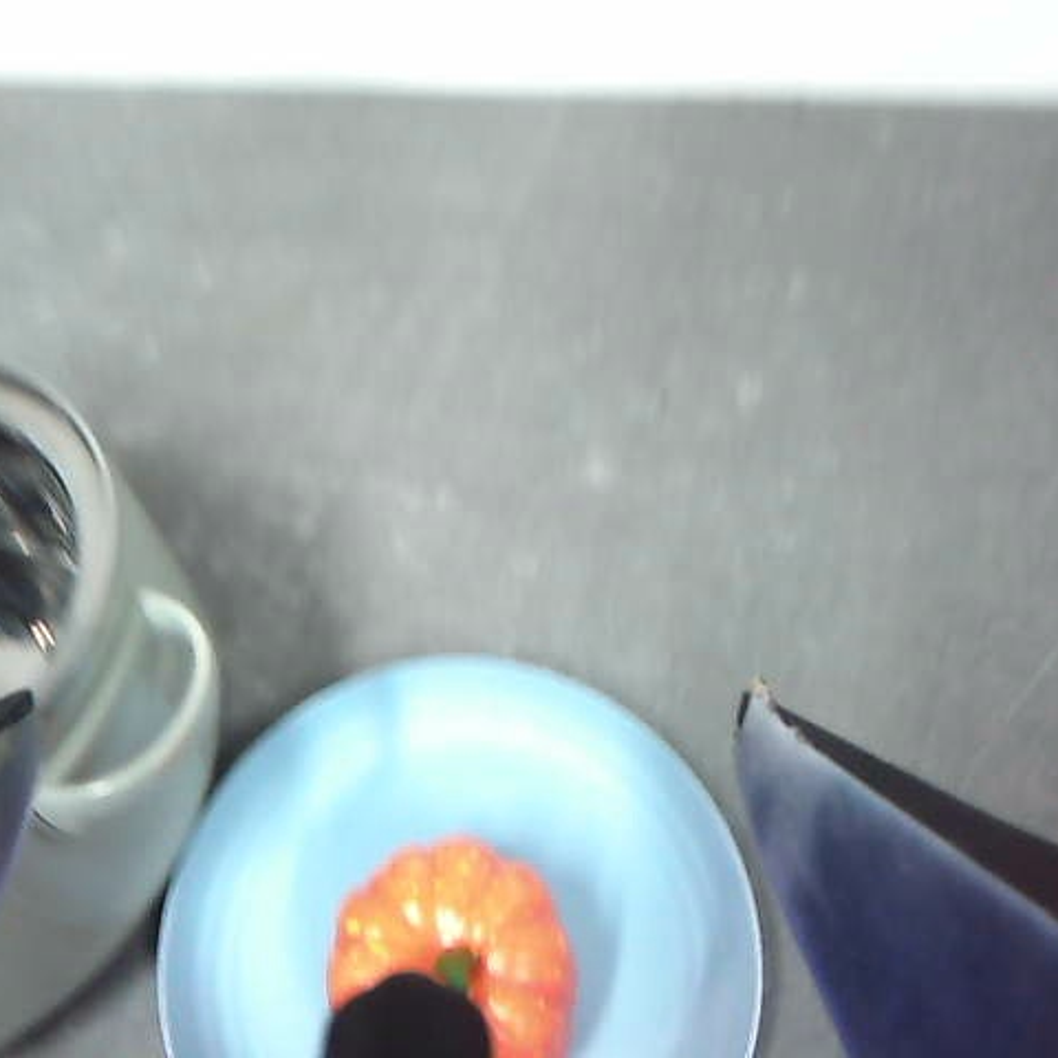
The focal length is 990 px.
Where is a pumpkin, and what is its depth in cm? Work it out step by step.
Position in the image: (466, 915)
Endpoints: (345, 904), (574, 976)
Size in the image = √((574 - 345)² + (976 - 904)²) = 240 px
Physical size ≈ 7.2 cm
Depth = focal length · physical size / size in the image = 990 · 7.2 / 240 = 29.7 cm
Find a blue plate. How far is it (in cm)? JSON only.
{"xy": [510, 754], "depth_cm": 38.6}
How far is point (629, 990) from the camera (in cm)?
33.1
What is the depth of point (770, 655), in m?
0.402
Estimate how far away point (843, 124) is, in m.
0.619
